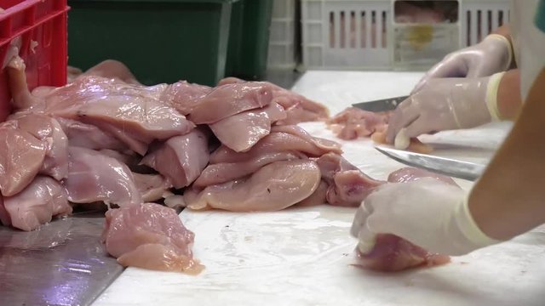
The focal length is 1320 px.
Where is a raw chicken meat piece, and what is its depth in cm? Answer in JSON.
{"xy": [119, 109], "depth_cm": 163.6}
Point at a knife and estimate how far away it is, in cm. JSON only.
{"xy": [436, 163], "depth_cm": 170.5}
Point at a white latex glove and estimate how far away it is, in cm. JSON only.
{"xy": [421, 217], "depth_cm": 133.6}
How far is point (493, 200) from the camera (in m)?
1.257
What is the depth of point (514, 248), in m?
1.475
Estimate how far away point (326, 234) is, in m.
1.529
